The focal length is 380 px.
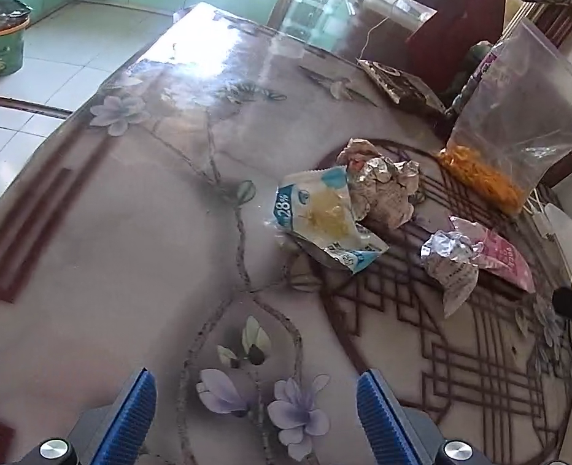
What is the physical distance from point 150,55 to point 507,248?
1.641 ft

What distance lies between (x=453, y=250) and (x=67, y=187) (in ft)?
1.074

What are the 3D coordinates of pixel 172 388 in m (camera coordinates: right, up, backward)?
(-0.066, -0.090, -0.200)

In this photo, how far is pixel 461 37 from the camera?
881 mm

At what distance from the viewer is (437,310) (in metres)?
0.328

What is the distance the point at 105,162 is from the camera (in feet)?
0.934

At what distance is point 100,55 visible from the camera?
166.5 cm

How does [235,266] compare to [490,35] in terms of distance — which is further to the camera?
[490,35]

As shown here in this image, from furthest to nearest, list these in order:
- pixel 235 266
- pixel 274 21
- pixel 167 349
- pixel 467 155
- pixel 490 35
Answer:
pixel 274 21
pixel 490 35
pixel 467 155
pixel 235 266
pixel 167 349

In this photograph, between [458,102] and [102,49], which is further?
[102,49]

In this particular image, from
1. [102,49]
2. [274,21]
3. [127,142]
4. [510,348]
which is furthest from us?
[102,49]

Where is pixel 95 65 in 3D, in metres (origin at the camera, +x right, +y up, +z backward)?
(-0.925, 0.871, -1.593)

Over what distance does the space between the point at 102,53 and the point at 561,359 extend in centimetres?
217.1

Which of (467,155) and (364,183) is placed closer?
(364,183)

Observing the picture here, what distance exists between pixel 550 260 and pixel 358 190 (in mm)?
434

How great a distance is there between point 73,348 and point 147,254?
0.084m

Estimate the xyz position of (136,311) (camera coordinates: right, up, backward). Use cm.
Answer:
(-9.4, -4.8, -22.0)

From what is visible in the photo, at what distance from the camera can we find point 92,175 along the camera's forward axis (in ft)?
0.891

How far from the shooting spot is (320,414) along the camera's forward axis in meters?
0.225

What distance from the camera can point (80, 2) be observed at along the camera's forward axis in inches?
80.57

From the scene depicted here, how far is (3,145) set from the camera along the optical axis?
3.657 feet

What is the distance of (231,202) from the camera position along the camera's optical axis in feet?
1.013

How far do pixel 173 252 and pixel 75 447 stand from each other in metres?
0.197
